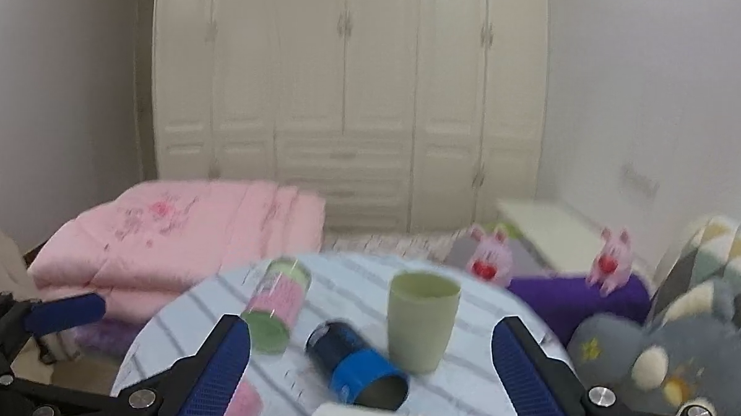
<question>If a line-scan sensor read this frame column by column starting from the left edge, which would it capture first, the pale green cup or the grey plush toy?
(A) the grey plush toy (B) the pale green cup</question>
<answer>B</answer>
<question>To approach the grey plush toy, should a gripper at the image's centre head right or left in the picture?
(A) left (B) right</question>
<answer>B</answer>
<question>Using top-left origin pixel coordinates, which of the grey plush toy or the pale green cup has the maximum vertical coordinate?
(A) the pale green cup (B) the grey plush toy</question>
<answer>B</answer>
